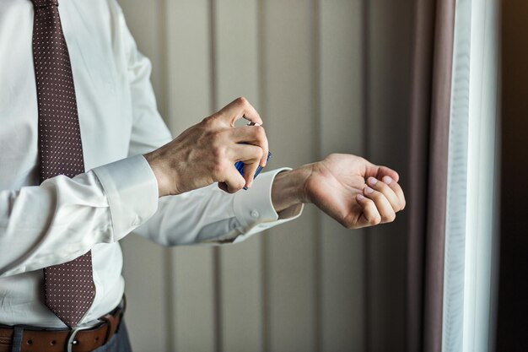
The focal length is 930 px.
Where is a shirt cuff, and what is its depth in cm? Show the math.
Pixel: (129, 192)
Edges: (126, 158), (131, 230)
Apparent size = √((131 - 126)² + (230 - 158)²) = 72 px
True size ≈ 11.0 cm
Distance = focal length × true size / apparent size = 930 × 11.0 / 72 = 142.1 cm
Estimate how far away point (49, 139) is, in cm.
154.9
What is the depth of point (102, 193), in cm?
139.3
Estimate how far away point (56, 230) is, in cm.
138.2
